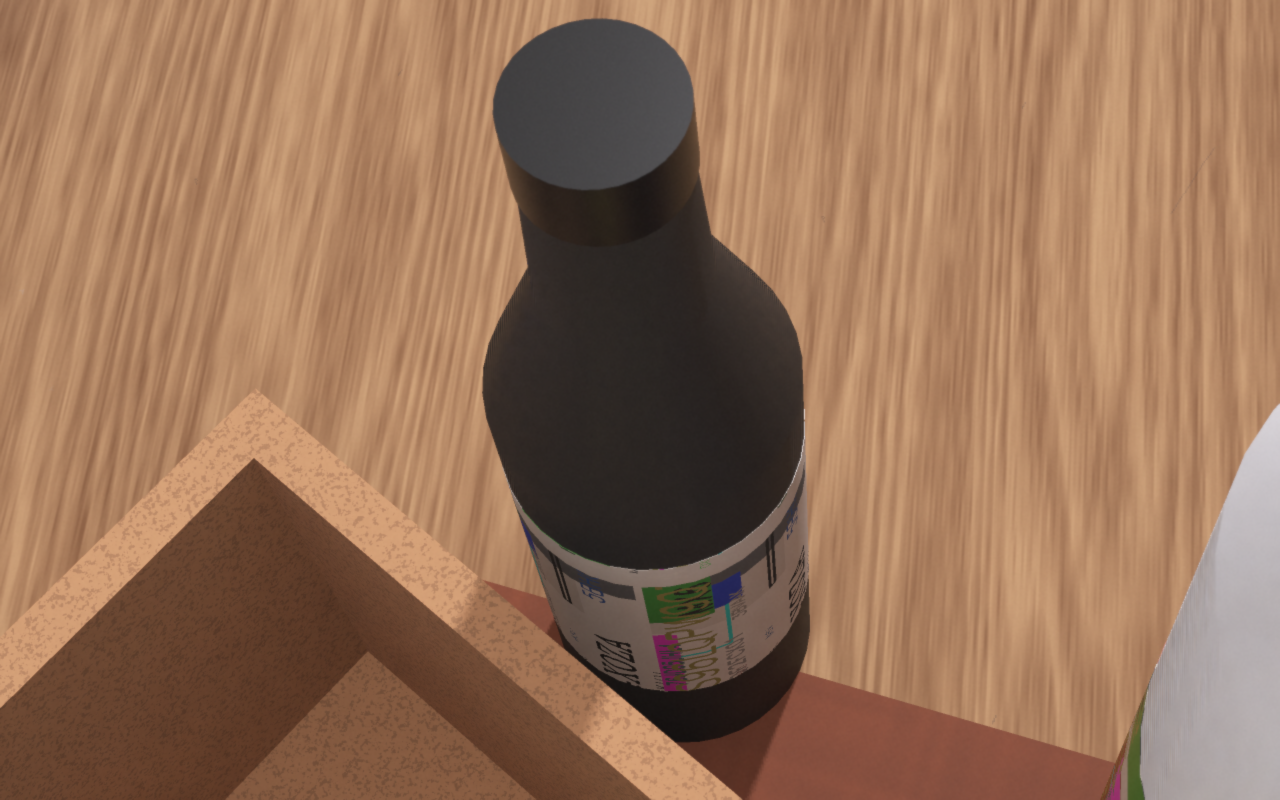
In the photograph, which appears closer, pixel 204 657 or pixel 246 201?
pixel 204 657

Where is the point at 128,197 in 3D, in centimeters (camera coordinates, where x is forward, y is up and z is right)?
(60.1, 5.5, -13.9)

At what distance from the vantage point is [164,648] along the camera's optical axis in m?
0.450

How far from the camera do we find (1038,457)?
21.56 inches

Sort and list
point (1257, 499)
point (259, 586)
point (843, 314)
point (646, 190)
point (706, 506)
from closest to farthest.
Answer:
point (1257, 499)
point (646, 190)
point (706, 506)
point (259, 586)
point (843, 314)

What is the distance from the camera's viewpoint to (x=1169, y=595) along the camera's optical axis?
53.0 centimetres

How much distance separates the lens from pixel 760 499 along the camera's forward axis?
1.348ft

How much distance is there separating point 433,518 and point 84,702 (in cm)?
13.3

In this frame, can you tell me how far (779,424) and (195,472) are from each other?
11.6 cm

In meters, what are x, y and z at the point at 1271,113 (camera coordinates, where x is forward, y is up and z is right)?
(0.584, 0.076, 0.167)

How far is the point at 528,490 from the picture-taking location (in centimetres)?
40.7

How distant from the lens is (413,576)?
41.7cm

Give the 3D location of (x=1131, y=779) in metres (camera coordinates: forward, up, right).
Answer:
(0.366, -0.063, 0.081)

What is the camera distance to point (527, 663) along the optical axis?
0.408 metres

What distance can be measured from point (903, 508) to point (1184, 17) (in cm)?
16.4

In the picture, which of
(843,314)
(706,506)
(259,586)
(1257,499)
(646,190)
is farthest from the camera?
(843,314)

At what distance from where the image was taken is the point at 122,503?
56.2 cm

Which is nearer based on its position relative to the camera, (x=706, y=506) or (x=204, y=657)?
(x=706, y=506)

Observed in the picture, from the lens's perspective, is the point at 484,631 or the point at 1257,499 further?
the point at 484,631

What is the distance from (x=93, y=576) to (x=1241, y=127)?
32.6 cm

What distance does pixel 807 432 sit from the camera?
1.822 ft

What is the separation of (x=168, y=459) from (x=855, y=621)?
18.0 cm

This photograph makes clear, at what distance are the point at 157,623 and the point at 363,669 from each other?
0.100m
